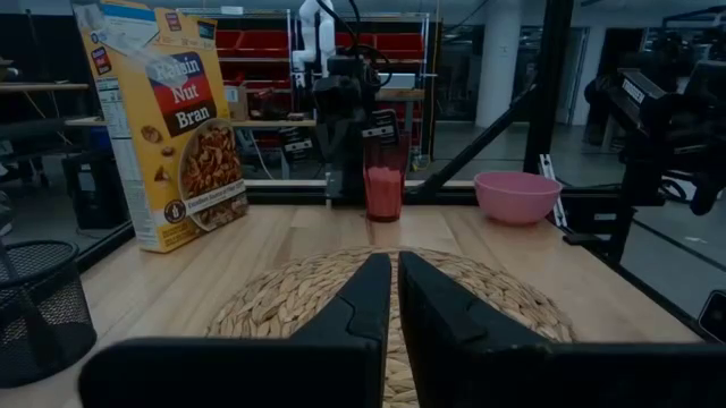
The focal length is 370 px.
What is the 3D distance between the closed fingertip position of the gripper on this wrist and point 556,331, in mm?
333

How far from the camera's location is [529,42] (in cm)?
514.5

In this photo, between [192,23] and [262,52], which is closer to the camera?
[192,23]

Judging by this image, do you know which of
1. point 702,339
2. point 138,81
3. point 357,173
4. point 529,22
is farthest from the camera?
point 529,22

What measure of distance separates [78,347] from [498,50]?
19.171 feet

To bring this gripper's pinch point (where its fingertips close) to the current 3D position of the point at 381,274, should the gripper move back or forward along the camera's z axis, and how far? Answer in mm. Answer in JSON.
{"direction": "back", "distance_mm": 22}

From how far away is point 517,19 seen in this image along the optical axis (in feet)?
16.62

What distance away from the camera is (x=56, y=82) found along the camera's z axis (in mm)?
3823

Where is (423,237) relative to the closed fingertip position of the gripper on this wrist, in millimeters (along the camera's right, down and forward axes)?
(86, 31, 498)

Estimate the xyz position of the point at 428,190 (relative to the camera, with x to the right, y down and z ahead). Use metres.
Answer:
(0.131, -0.033, 0.768)

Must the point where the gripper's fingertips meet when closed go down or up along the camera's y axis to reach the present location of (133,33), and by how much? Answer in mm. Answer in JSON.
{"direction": "up", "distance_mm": 243}

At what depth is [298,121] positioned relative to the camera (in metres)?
2.93

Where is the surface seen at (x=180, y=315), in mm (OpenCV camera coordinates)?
(-204, 120, 403)

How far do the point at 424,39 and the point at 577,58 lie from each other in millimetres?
2630

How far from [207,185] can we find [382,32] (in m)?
4.52

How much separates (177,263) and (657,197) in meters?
0.91

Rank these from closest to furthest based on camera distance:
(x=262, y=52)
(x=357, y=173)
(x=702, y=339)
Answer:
(x=702, y=339), (x=357, y=173), (x=262, y=52)

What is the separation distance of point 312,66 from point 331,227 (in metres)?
2.38

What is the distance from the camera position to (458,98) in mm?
5434

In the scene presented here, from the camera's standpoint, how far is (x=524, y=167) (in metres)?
0.75

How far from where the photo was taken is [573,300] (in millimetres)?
437

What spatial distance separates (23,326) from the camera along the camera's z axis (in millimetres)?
304

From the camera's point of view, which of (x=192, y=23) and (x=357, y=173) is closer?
(x=192, y=23)

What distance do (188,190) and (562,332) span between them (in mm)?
535

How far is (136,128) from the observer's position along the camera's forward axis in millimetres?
485

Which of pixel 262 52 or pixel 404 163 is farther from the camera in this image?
pixel 262 52

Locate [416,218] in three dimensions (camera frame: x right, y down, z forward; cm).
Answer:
(9.7, 2.1, 69.5)
